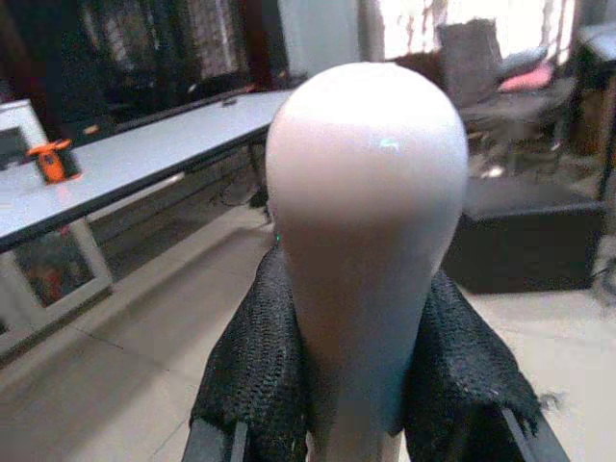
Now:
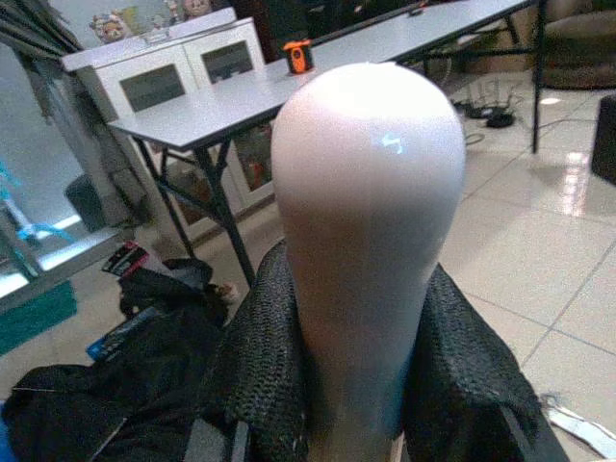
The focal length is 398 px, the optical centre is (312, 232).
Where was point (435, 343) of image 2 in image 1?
on the gripper
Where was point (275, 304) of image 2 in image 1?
on the gripper
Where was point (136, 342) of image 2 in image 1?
out of view
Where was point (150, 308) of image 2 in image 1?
out of view
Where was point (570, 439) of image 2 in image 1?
out of view
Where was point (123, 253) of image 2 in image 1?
out of view
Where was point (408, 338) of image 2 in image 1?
on the gripper
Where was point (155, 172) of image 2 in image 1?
out of view
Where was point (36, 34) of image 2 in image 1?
out of view
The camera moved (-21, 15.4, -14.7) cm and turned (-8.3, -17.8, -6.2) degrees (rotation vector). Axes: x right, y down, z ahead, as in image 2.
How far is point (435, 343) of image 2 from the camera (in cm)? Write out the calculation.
In image 1: it moves with the camera, so can't triangulate
Estimated depth ≈ 6.3 cm
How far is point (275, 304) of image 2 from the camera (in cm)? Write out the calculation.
In image 1: it moves with the camera, so can't triangulate
Estimated depth ≈ 6.7 cm
